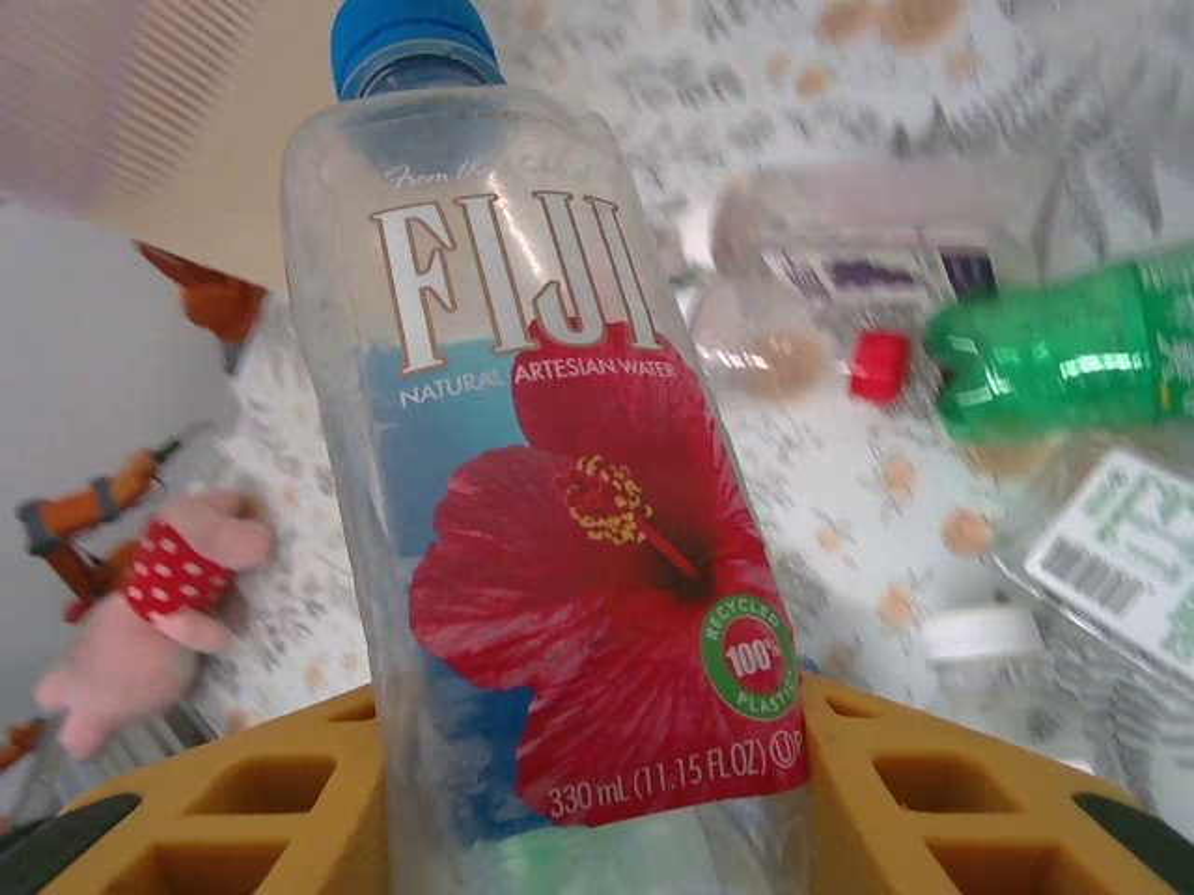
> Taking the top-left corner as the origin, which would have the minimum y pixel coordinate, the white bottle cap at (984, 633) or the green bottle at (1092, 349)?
the green bottle
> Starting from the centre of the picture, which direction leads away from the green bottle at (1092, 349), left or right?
left
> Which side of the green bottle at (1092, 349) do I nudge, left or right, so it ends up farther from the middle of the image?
left
